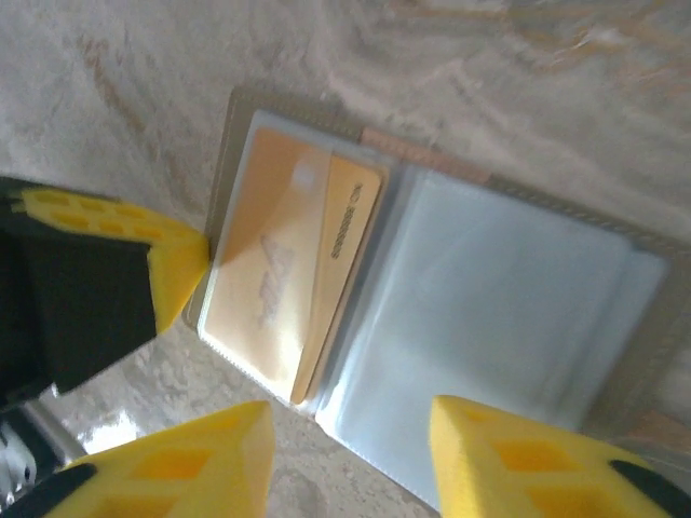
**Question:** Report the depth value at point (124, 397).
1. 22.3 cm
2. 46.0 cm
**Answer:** 1

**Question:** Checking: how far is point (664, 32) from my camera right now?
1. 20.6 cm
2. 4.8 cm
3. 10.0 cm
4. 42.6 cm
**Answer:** 3

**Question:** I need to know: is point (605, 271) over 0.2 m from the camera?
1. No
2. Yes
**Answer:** 1

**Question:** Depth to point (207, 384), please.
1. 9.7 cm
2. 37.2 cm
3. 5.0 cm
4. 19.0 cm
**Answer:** 4

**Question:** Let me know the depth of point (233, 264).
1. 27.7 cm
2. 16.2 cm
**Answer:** 2

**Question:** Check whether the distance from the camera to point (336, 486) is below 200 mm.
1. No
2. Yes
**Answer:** 2

